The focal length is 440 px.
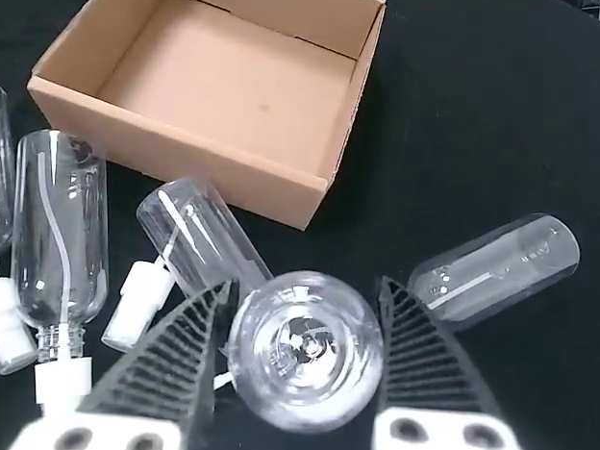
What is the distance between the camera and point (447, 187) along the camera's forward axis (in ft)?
0.953

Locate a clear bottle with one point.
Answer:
[306,352]

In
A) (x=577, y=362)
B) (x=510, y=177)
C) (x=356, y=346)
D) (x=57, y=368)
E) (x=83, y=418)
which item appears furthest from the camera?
(x=510, y=177)

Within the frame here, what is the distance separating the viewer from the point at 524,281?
0.828 feet

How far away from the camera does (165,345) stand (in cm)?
9.9

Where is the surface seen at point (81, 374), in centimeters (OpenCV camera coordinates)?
(-10.3, 7.0, 20.5)

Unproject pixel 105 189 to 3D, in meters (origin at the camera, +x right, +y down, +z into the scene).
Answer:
(-0.105, -0.019, 0.235)

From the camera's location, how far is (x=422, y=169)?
293 millimetres

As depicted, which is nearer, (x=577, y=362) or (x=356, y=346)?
(x=356, y=346)

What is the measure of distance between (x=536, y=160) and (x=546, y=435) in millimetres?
178

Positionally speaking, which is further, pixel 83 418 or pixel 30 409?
pixel 30 409

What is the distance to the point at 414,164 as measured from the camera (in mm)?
293

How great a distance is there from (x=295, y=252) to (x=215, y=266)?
0.053 meters

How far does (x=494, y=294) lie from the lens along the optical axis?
24.8 cm

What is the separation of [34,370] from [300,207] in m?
0.156

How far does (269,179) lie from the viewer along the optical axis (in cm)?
22.4

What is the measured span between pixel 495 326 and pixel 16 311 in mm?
255

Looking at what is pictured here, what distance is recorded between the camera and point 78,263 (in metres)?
0.214
